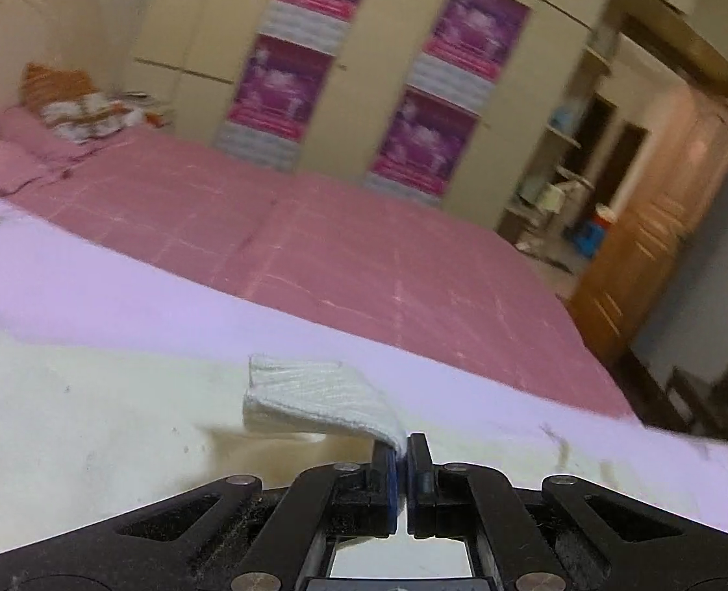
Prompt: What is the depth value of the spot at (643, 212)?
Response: 2.957 m

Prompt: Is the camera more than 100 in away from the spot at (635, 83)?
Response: Yes

